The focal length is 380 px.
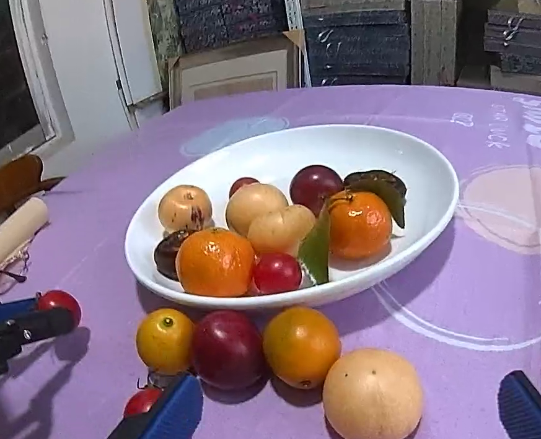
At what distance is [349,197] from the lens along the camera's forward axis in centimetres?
22.4

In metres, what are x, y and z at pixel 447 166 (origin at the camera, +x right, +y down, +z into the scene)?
(0.131, -0.043, 0.264)

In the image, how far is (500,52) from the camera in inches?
39.95

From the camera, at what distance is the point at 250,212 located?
26.2cm

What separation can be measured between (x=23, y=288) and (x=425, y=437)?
39.2cm

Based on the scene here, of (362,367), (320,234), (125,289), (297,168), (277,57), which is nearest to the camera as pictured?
(362,367)

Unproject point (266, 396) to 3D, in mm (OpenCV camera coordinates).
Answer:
(-4, 89, 179)

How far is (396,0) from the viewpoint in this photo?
1.135m

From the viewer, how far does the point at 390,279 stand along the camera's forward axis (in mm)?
229

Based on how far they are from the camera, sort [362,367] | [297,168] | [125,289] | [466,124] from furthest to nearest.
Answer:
[466,124] → [297,168] → [125,289] → [362,367]

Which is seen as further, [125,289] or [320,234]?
[125,289]

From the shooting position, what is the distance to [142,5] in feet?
4.775

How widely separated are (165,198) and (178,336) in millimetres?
138

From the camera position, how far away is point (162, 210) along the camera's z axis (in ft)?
0.970

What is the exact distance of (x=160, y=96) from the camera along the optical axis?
65.96 inches

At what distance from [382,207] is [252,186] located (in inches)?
3.80

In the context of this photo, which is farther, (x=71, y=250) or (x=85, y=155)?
(x=85, y=155)

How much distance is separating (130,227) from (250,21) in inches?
57.16

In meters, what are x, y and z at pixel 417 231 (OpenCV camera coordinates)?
(0.098, 0.007, 0.241)

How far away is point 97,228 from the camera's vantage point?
404 mm

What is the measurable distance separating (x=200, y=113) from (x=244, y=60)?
79.8cm

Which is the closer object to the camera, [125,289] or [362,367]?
[362,367]

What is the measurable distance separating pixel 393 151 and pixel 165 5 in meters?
1.677
